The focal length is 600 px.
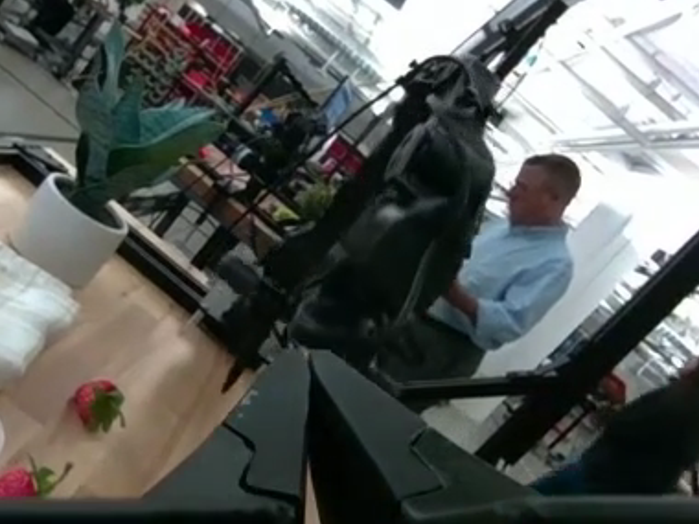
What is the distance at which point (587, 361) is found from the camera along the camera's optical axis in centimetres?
78.5

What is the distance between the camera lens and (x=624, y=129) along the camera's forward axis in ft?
14.51

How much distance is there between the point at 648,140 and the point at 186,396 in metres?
4.45

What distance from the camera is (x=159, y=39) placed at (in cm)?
475.1

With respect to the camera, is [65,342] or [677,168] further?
[677,168]

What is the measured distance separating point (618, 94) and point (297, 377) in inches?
187.55

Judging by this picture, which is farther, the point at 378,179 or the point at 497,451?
the point at 497,451

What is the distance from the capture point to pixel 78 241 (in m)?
0.55

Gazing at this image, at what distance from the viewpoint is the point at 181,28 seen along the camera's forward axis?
470.6cm

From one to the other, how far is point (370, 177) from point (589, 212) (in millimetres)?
4057

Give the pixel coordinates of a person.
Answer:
(506, 282)

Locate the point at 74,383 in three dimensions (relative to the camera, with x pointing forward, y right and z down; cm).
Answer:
(44.5, -21.8, 9.7)

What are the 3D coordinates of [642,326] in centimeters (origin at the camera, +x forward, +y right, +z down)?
(77.4, 34.9, 7.9)

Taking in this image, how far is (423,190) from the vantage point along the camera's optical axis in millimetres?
463

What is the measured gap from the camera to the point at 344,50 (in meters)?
4.80

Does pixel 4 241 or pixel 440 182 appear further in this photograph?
pixel 4 241

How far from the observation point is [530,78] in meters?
4.59

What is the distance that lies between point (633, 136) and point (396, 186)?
4439 mm
